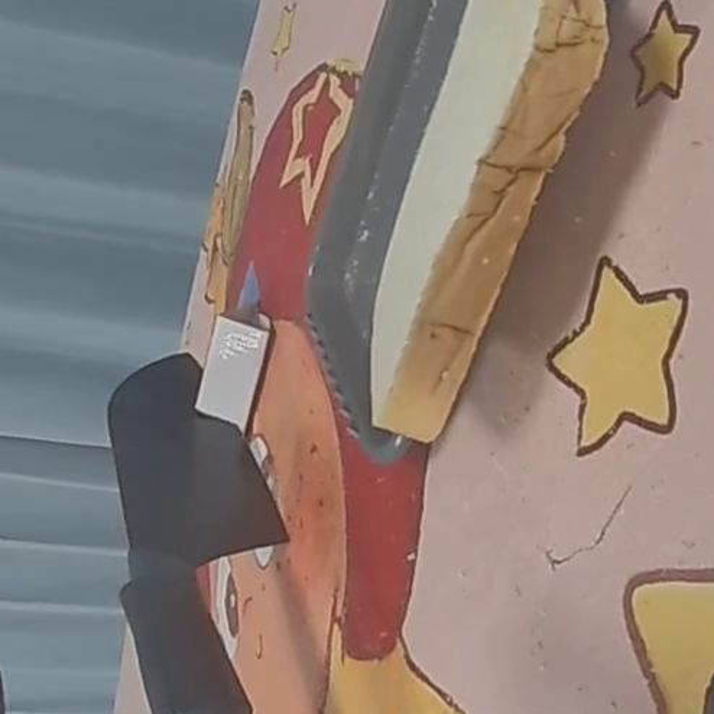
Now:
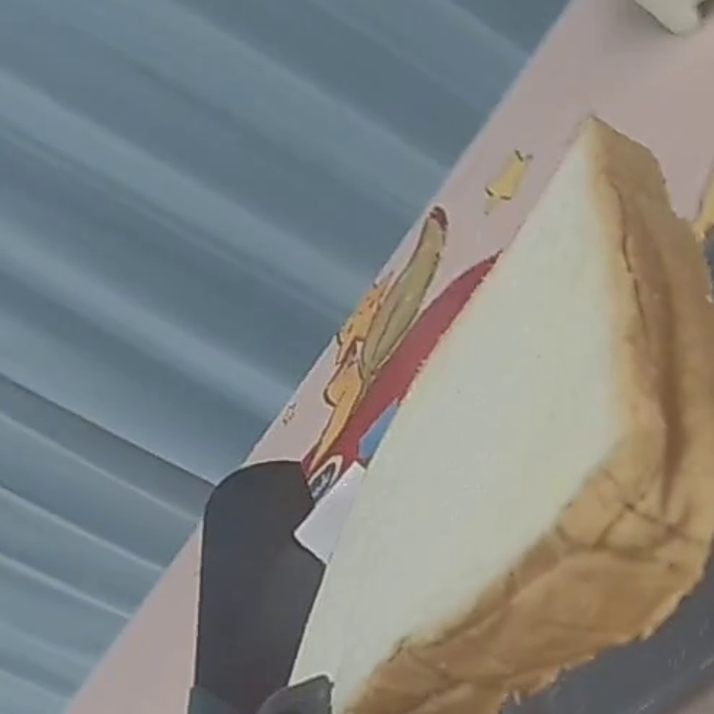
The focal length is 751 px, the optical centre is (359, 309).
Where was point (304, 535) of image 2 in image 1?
[205, 404]
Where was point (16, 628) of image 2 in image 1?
[51, 666]
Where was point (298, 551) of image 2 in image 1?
[205, 421]
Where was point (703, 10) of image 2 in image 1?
out of view
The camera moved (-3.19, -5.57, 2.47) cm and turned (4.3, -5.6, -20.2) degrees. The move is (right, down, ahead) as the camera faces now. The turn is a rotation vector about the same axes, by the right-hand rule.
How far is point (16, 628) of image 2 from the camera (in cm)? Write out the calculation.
In image 1: (51, 666)
Lens distortion: too large to triangulate
Depth ≈ 145.5 cm
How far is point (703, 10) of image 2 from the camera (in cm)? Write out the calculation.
In image 1: out of view, so can't triangulate
Depth ≈ 29.4 cm
